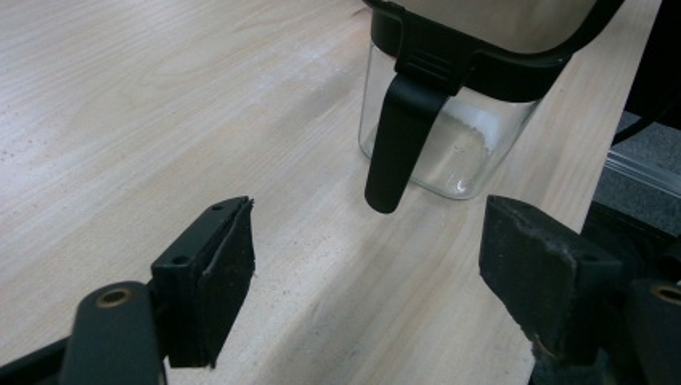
[request] Can you tell how far point (8, 113) is from the camera?
A) 19.7 centimeters B) 9.9 centimeters
[reply] A
[request] Give me the depth of point (52, 161).
A) 10.8 centimeters B) 18.0 centimeters C) 30.1 centimeters D) 50.2 centimeters
[reply] B
[request] how far behind point (191, 273), depth-wise, is point (583, 28) in centimeters?
[reply] 2.5 centimeters
[request] How far does point (550, 220) lie from the point of view of this shot?
A) 2.0 centimeters B) 4.1 centimeters C) 18.0 centimeters D) 8.6 centimeters
[reply] D
[request] Report the depth value at point (175, 247).
A) 10.9 centimeters B) 7.1 centimeters
[reply] B
